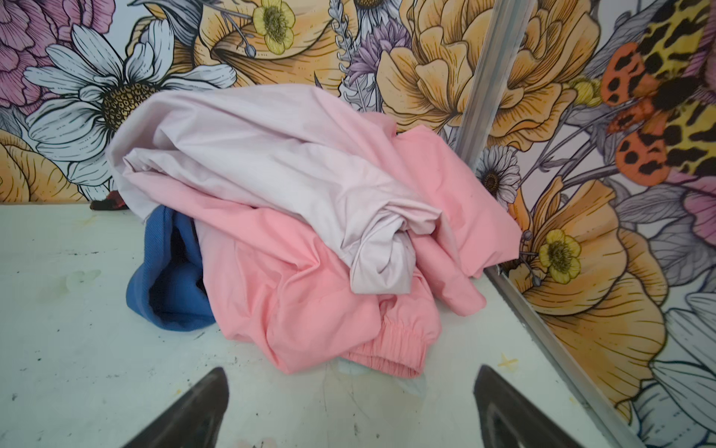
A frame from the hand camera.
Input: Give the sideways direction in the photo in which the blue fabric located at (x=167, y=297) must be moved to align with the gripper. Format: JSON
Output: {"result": "right"}
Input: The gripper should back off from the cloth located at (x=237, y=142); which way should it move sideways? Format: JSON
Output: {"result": "right"}
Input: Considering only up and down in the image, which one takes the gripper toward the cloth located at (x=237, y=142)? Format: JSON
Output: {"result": "up"}
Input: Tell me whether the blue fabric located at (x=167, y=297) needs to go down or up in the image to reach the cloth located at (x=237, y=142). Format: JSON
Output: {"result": "up"}
